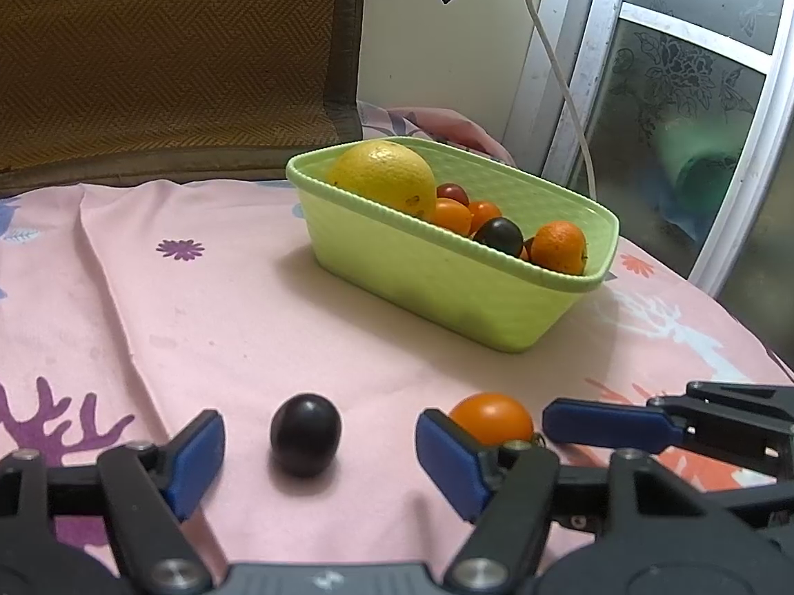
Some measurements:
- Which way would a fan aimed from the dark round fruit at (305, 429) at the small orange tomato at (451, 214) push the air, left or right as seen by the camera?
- right
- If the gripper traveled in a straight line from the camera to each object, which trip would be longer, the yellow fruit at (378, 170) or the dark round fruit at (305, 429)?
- the yellow fruit
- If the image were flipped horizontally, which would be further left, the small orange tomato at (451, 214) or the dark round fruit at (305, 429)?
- the small orange tomato
